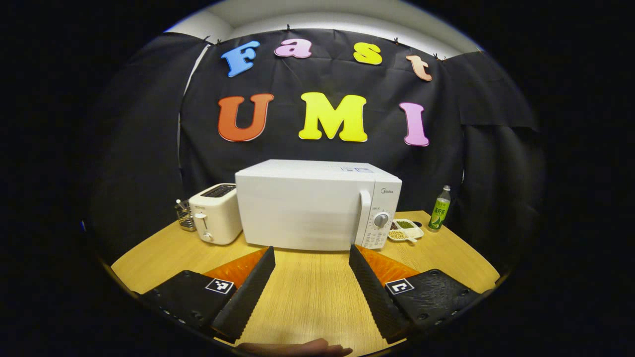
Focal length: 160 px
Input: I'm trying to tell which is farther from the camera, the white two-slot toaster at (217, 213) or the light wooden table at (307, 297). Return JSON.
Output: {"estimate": "white two-slot toaster"}
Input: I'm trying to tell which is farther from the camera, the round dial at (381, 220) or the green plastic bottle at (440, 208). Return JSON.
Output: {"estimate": "green plastic bottle"}
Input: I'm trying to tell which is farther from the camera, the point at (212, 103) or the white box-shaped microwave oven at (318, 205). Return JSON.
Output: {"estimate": "point at (212, 103)"}
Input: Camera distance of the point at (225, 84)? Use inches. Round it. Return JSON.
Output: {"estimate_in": 24}
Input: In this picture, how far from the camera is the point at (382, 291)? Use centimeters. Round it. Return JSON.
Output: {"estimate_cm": 7}
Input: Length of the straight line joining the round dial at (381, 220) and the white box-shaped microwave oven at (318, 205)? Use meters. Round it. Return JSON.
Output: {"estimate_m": 0.16}
